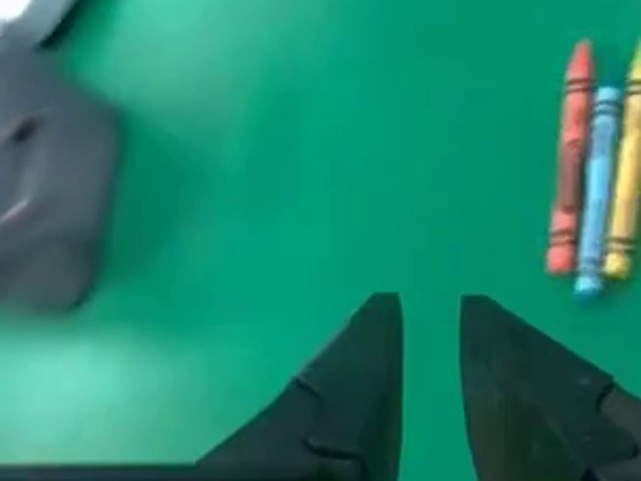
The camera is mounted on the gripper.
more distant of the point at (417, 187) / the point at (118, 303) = the point at (118, 303)
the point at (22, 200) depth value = 13 inches
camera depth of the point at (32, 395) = 14 inches
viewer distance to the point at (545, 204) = 10 inches
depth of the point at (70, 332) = 14 inches
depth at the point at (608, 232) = 9 inches
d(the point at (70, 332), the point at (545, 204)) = 10 inches
